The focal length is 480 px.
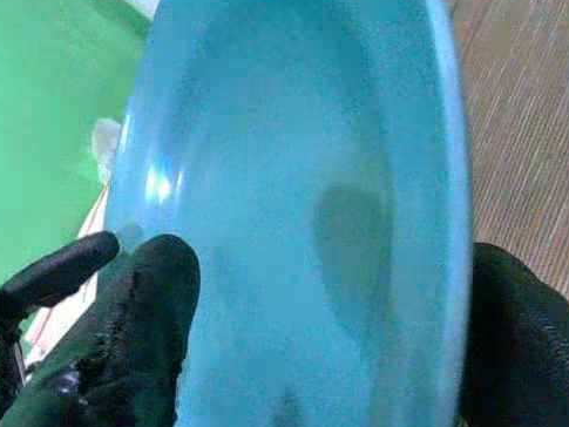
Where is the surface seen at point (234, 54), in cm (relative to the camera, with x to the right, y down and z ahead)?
(-1.7, -5.3, 16.0)

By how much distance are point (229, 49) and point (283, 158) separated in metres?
0.051

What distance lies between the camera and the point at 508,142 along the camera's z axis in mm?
153

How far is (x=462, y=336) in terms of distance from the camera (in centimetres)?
6.0

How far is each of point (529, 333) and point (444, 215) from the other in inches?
0.90

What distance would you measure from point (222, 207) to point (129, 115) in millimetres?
87

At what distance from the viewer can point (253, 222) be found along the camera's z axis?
0.147 m

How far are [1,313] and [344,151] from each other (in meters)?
0.217

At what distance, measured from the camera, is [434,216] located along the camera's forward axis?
0.065 m

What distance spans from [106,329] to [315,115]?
7.9 cm

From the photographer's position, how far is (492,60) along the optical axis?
0.563 feet

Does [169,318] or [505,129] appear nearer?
[169,318]

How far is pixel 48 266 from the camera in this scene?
22.9 cm

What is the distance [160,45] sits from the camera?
198 mm

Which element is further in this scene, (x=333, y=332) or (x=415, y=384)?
(x=333, y=332)

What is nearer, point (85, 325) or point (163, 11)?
point (85, 325)

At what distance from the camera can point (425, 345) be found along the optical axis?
63 mm

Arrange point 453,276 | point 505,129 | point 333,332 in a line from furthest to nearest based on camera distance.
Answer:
point 505,129, point 333,332, point 453,276

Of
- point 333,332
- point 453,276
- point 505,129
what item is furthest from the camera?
point 505,129

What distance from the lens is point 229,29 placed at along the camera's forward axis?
0.521 feet

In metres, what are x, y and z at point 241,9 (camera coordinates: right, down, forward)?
(-0.014, -0.064, 0.150)

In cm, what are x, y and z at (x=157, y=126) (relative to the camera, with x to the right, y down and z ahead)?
(-5.7, -4.0, 21.6)
